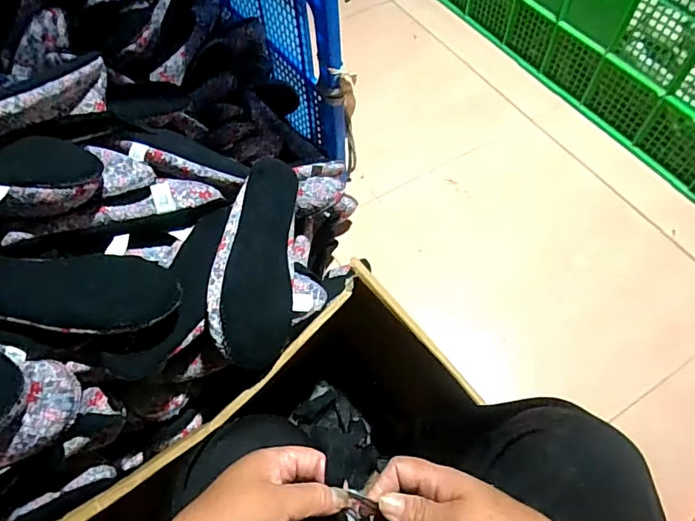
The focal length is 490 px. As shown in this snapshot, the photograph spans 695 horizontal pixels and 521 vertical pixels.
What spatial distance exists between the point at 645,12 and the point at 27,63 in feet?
3.89

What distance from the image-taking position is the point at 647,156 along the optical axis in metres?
1.13

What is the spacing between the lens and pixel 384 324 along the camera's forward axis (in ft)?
2.33

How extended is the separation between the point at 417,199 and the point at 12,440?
0.83 metres

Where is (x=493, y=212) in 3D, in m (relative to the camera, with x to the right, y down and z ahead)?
(0.311, -0.101, 1.038)

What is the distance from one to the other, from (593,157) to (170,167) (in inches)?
39.24

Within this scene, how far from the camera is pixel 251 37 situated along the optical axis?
0.95m

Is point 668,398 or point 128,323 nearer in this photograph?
point 128,323

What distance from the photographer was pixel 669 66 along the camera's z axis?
1.03 meters

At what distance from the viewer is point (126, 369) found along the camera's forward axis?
19.75 inches

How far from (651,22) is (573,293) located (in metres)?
0.61

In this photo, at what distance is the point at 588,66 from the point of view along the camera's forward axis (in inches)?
46.48

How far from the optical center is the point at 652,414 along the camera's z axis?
2.863 ft

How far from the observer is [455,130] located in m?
1.22

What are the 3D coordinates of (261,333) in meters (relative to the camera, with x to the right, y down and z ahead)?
(-0.099, 0.085, 0.565)

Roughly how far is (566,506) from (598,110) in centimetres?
111.3

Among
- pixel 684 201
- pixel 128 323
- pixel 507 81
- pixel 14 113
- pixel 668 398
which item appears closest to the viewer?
pixel 128 323

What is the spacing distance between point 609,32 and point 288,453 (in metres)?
1.16

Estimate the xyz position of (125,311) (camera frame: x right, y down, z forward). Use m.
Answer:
(-0.216, 0.050, 0.476)

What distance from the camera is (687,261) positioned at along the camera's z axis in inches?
39.47

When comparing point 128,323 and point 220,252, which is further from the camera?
point 220,252

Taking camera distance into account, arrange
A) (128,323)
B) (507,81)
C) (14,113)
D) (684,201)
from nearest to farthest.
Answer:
(128,323) < (14,113) < (684,201) < (507,81)

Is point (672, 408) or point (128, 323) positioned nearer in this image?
point (128, 323)
